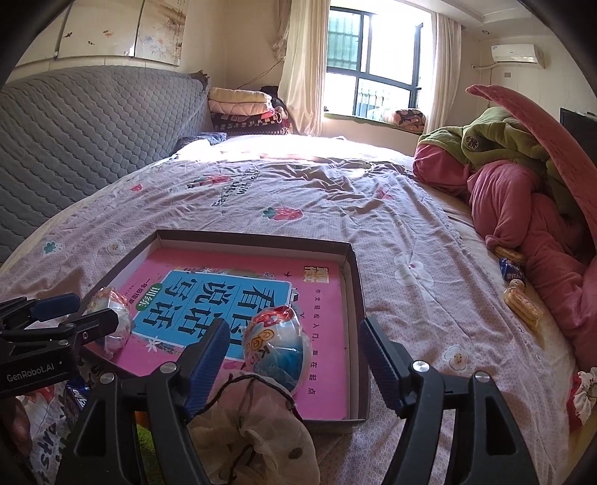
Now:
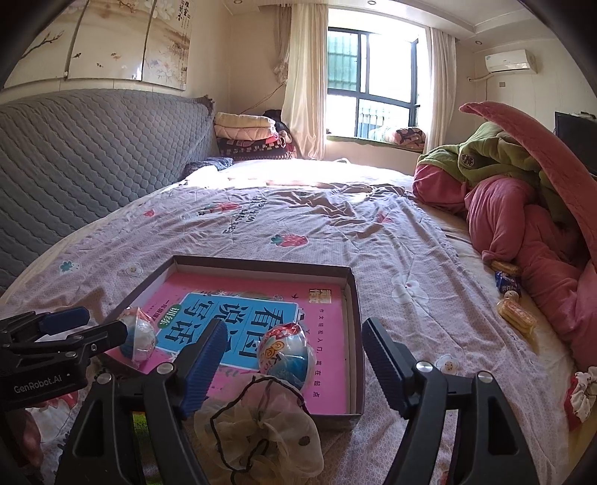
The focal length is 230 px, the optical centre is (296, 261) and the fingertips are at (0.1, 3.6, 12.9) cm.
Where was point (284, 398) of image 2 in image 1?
[270, 400]
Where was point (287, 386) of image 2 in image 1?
[274, 386]
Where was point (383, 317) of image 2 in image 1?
[386, 300]
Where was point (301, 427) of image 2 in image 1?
[291, 435]
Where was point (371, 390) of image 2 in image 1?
[374, 386]
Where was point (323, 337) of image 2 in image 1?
[320, 322]
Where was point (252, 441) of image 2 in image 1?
[234, 449]
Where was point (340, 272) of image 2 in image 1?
[339, 249]
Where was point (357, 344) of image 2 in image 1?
[359, 332]
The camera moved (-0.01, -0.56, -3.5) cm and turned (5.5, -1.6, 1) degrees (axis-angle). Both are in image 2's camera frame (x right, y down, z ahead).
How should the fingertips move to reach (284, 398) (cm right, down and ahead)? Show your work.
Match in image 1: (270, 400)
Lens distortion: significant, but it mostly cancels in the depth
With the camera's turn undone = (270, 400) rotated by (-5.5, 1.6, -1) degrees = (278, 432)
Parallax in y = 432 - 398 = 34 px
Pixels from centre = 432 - 261 = 171 px
Depth = (focal length × move down - pixels from centre × move ahead) / parallax = (230 × (-0.56) - 171 × (-3.5)) / 34 = (-128.8 - (-598.5)) / 34 = 469.7 / 34 = 13.8 cm
Right of the camera ≈ -0.8 cm
Down from the camera ≈ 9.4 cm
From the fingertips = (right, down, depth) - fingertips = (-0.8, 9.4, 13.8) - (0.1, 3.6, 12.9) = (-0.9, 5.8, 0.9) cm
If I closed now, would that point be between the fingertips? no
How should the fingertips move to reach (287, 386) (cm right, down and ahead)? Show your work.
Match in image 1: (274, 386)
Lens distortion: significant, but it mostly cancels in the depth
With the camera's turn undone = (274, 386) rotated by (-5.5, 1.6, -1) degrees = (282, 416)
Parallax in y = 416 - 386 = 30 px
Pixels from centre = 416 - 261 = 155 px
Depth = (focal length × move down - pixels from centre × move ahead) / parallax = (230 × (-0.56) - 155 × (-3.5)) / 30 = (-128.8 - (-542.5)) / 30 = 413.7 / 30 = 13.8 cm
Right of the camera ≈ -0.6 cm
Down from the camera ≈ 8.4 cm
From the fingertips = (right, down, depth) - fingertips = (-0.6, 8.4, 13.8) - (0.1, 3.6, 12.9) = (-0.7, 4.8, 0.9) cm
If I closed now, would that point be between the fingertips? no
